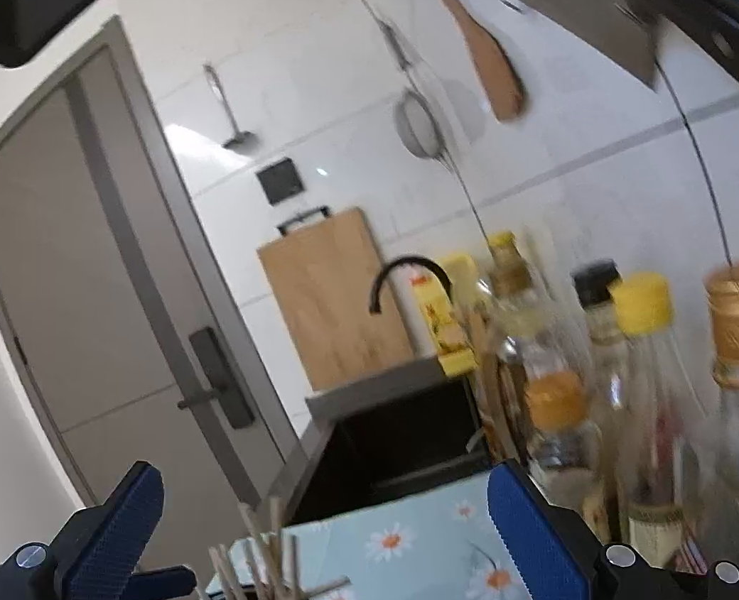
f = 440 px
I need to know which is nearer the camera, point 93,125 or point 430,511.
When point 93,125 and point 430,511 are compared by distance to the camera, the closer is point 430,511.
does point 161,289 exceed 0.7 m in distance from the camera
yes
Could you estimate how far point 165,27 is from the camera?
In camera coordinates, point 165,27 has a depth of 0.933 m.
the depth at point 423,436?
The picture puts point 423,436 at a depth of 0.916 m.
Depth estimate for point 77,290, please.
The distance from the camera to point 77,290 is 1.084 m.
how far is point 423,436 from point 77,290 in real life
The distance of point 77,290 from point 423,436 is about 1.040 m.
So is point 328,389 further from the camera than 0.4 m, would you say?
yes
